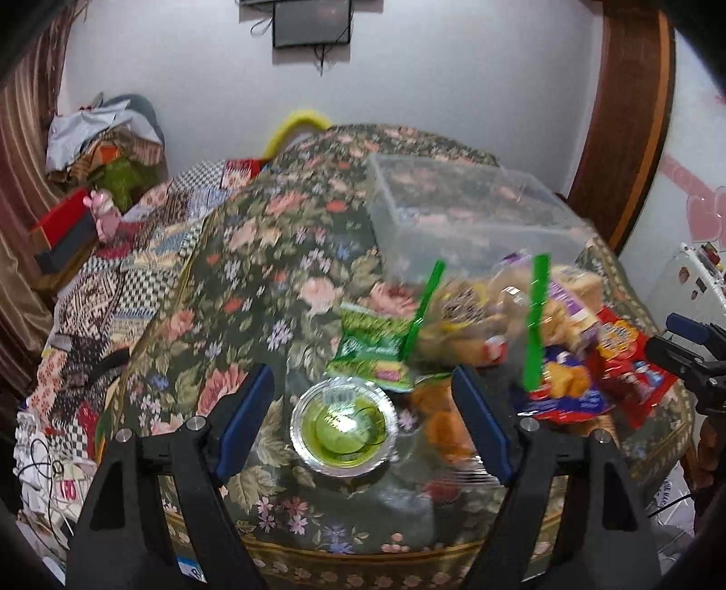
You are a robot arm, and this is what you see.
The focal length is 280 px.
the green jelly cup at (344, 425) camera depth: 137mm.
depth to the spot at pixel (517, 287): 150mm.
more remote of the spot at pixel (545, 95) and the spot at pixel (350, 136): The spot at pixel (545, 95).
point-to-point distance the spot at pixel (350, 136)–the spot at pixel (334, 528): 755mm.
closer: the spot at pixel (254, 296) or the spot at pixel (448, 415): The spot at pixel (448, 415).
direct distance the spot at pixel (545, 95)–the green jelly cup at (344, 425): 2254mm.
